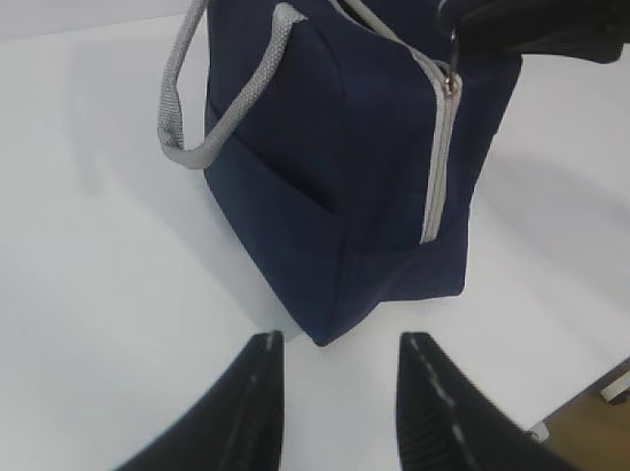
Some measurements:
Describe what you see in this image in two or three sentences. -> A dark navy fabric bag with a grey strap and a grey zipper lies on a white surface. A dark, blurry shape reaches in from the upper right near the zipper, and two black gripper fingers show at the bottom. In the lower right corner, past the edge of the white surface, a brownish area is visible.
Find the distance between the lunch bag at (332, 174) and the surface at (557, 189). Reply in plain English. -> About 0.412 meters, straight-line.
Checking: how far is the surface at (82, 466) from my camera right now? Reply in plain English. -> Roughly 0.365 meters.
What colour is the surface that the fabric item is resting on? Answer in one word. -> White
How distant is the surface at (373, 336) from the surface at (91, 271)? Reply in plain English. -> That's roughly 0.229 meters.
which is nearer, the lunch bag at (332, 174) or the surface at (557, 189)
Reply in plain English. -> It's the lunch bag at (332, 174).
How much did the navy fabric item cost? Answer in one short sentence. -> I can't tell its price from the photo.
